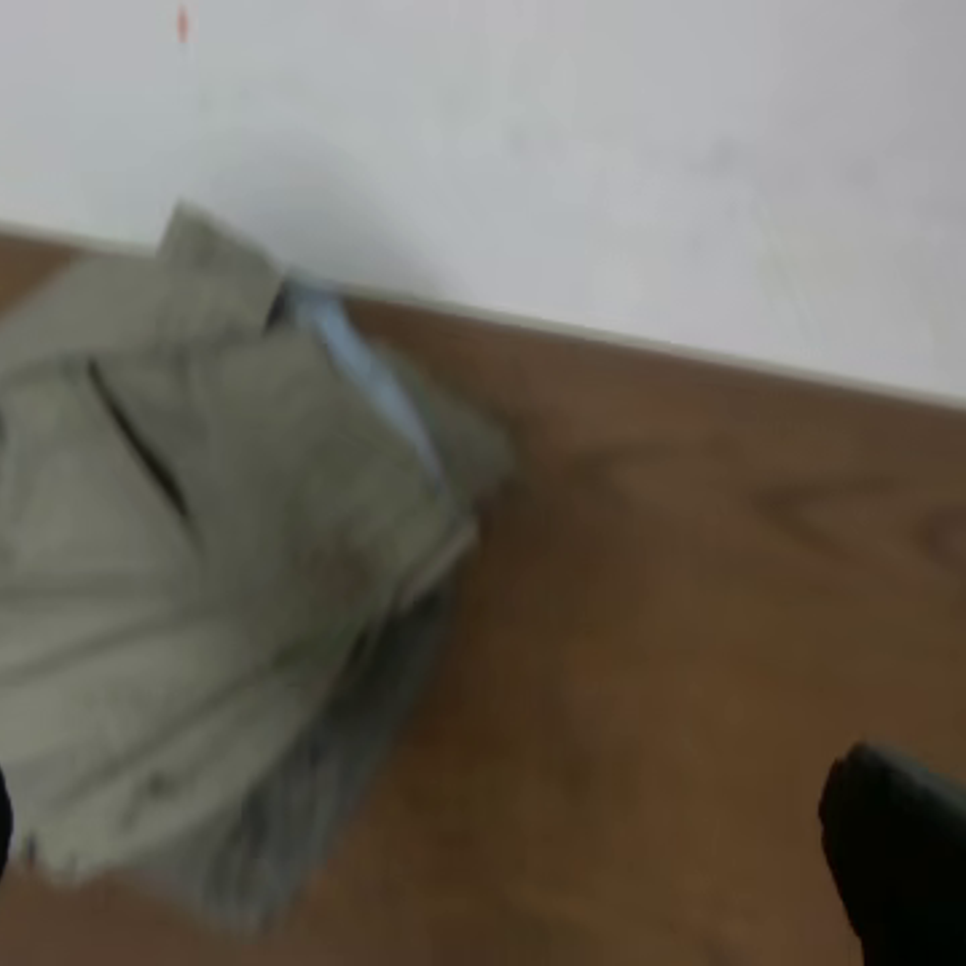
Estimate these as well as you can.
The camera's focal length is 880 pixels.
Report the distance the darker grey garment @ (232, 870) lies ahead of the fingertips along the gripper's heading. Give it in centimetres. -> 18.4 centimeters
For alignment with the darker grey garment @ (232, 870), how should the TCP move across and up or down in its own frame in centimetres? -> left: 7.9 centimeters and down: 23.2 centimeters
